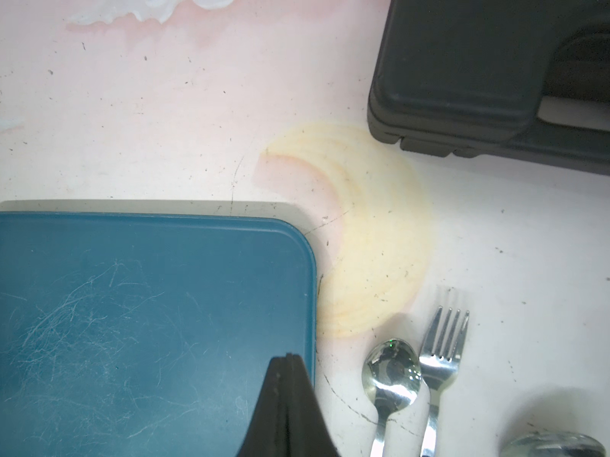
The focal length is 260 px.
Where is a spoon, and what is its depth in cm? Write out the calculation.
Location: (392, 370)
Endpoints: (370, 399), (417, 394)
Size in the image = √((417 - 370)² + (399 - 394)²) = 47 px
Physical size ≈ 2.9 cm
Depth = focal length · physical size / size in the image = 260 · 2.9 / 47 = 16.0 cm
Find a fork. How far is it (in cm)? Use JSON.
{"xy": [440, 356], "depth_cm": 16.9}
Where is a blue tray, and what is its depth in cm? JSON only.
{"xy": [130, 318], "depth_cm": 23.1}
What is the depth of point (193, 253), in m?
0.218
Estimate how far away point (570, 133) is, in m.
0.123
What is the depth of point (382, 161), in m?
0.184
